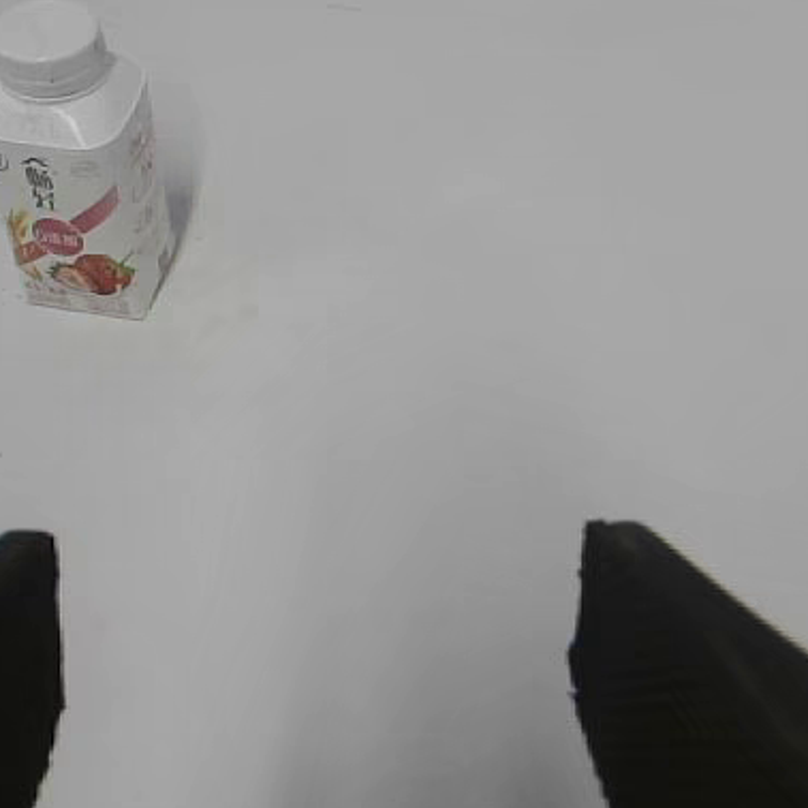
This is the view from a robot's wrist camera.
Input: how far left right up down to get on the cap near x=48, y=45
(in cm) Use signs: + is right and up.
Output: -8.8, +3.0
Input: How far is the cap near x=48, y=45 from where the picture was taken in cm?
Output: 36.0
